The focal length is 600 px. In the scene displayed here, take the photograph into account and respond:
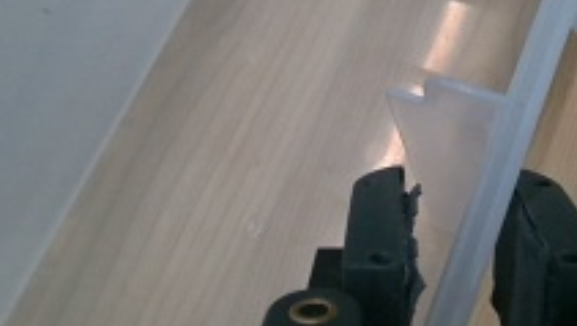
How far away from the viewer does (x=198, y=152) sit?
0.203 metres

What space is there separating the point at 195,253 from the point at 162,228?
0.014 m

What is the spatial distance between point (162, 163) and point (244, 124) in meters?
0.030

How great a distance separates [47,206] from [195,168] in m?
0.051

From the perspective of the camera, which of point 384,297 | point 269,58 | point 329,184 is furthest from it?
point 269,58

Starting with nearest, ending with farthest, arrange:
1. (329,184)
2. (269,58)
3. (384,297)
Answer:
(384,297) → (329,184) → (269,58)

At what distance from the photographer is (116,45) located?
0.741 ft

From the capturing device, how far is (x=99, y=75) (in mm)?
223

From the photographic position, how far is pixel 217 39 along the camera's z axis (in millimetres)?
215

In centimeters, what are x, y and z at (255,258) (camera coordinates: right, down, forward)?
(-0.9, 2.9, 18.5)

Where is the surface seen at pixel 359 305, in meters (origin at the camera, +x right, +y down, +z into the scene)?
(0.009, 0.018, 0.072)

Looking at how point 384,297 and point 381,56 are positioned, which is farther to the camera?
point 381,56

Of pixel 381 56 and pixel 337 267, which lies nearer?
pixel 337 267

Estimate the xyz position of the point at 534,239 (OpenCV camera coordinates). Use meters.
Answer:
(0.034, 0.011, 0.077)

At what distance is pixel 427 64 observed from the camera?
19.1cm

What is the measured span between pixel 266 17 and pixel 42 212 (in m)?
0.099

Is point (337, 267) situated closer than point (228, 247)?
Yes

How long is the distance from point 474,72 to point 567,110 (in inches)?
1.25

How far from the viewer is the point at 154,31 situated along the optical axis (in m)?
0.223

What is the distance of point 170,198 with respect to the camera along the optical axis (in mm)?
200

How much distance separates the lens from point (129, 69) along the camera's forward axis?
22.1 centimetres

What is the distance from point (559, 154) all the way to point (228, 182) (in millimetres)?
104

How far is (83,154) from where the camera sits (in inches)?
8.44
